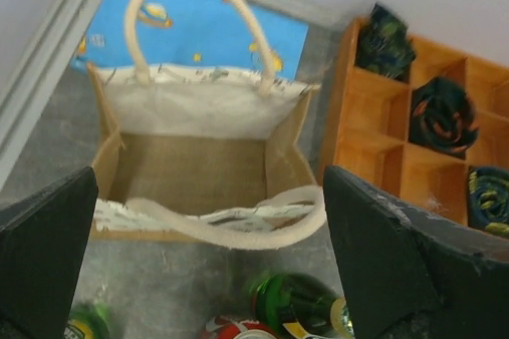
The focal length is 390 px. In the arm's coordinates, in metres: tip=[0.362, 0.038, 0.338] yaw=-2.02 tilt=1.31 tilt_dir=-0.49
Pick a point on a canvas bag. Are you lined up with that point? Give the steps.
Canvas bag: at (200, 160)
Spot straight below the gripper: (182, 223)
Error right in the image ≈ 0.040 m
Error up in the image ≈ 0.116 m
Image right, in the arm's axes = (cos(yaw), sin(yaw)) = (cos(-2.02), sin(-2.02)) = (-0.434, -0.901)
Image up, in the arm's axes = (-sin(yaw), cos(yaw)) = (0.901, -0.434)
Move = error right * image right + error up * image up = 0.040 * (-0.434, -0.901) + 0.116 * (0.901, -0.434) = (0.087, -0.086) m
Goal = tip + move = (0.362, 0.038) + (0.087, -0.086) = (0.449, -0.048) m
Distance to move = sqrt(0.087^2 + (-0.086)^2) = 0.122 m
Lined up (within 0.02 m)? 0.122 >= 0.02, so no
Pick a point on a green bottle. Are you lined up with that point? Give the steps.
Green bottle: at (295, 305)
Spot straight below the gripper: (182, 223)
Error right in the image ≈ 0.107 m
Error up in the image ≈ -0.047 m
Image right, in the arm's axes = (cos(yaw), sin(yaw)) = (cos(-2.02), sin(-2.02)) = (-0.434, -0.901)
Image up, in the arm's axes = (-sin(yaw), cos(yaw)) = (0.901, -0.434)
Move = error right * image right + error up * image up = 0.107 * (-0.434, -0.901) + (-0.047) * (0.901, -0.434) = (-0.089, -0.076) m
Goal = tip + move = (0.362, 0.038) + (-0.089, -0.076) = (0.273, -0.038) m
Distance to move = sqrt((-0.089)^2 + (-0.076)^2) = 0.117 m
Lined up (within 0.02 m)? 0.117 >= 0.02, so no
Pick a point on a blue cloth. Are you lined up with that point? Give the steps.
Blue cloth: at (189, 27)
Spot straight below the gripper: (182, 223)
Error right in the image ≈ 0.020 m
Error up in the image ≈ 0.304 m
Image right, in the arm's axes = (cos(yaw), sin(yaw)) = (cos(-2.02), sin(-2.02)) = (-0.434, -0.901)
Image up, in the arm's axes = (-sin(yaw), cos(yaw)) = (0.901, -0.434)
Move = error right * image right + error up * image up = 0.020 * (-0.434, -0.901) + 0.304 * (0.901, -0.434) = (0.265, -0.150) m
Goal = tip + move = (0.362, 0.038) + (0.265, -0.150) = (0.627, -0.112) m
Distance to move = sqrt(0.265^2 + (-0.150)^2) = 0.305 m
Lined up (within 0.02 m)? 0.305 >= 0.02, so no
